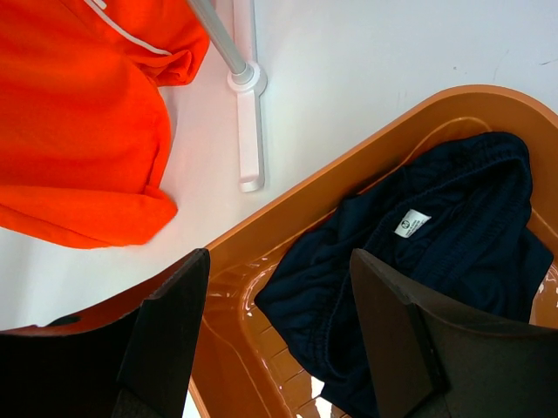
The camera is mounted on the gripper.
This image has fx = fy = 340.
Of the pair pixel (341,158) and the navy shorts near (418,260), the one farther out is the navy shorts near (418,260).
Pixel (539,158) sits 31 cm from the camera.
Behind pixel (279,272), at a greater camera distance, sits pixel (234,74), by 10 cm.
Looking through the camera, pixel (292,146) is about 50 cm away.
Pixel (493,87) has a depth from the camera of 29 cm.
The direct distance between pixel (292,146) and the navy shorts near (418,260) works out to 24 cm.
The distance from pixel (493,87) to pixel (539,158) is 8 cm.
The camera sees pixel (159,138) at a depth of 52 cm.
